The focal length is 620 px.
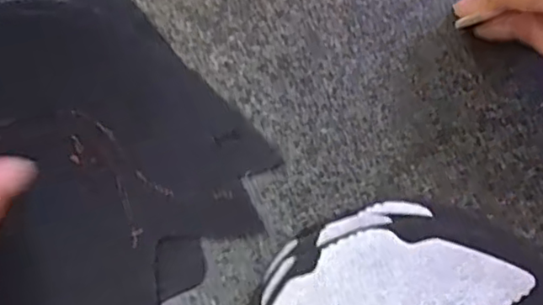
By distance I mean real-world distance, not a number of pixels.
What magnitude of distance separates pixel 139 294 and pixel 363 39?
17.3 cm

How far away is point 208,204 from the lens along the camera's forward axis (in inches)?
12.20

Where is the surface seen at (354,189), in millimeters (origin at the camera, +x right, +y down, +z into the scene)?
(42, 18, 312)

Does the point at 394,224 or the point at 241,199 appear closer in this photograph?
the point at 394,224

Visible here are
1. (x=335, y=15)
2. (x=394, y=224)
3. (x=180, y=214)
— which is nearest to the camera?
(x=394, y=224)

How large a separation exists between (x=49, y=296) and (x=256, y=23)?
0.171 meters

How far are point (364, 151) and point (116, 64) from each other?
0.131 metres

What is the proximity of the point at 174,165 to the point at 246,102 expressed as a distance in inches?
1.94

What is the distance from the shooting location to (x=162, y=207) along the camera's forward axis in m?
0.309

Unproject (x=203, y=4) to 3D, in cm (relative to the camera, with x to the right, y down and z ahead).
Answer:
(-3.7, -8.2, 34.7)

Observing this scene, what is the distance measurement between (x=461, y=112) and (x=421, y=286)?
4.18 inches

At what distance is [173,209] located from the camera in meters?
0.309

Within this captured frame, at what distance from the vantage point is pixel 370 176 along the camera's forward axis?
0.314 meters

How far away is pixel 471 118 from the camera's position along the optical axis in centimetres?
32.0

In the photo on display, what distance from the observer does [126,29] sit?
0.316 meters

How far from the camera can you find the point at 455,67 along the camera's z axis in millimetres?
329

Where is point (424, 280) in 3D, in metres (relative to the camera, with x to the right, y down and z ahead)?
(0.064, 0.053, 0.259)

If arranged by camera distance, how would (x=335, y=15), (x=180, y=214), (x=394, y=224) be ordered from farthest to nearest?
(x=335, y=15) > (x=180, y=214) > (x=394, y=224)

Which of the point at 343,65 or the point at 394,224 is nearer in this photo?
the point at 394,224

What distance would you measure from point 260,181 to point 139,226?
0.062 m

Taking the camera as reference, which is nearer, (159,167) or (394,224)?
(394,224)

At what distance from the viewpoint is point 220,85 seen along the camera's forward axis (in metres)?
0.332

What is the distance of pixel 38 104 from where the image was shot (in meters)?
0.303
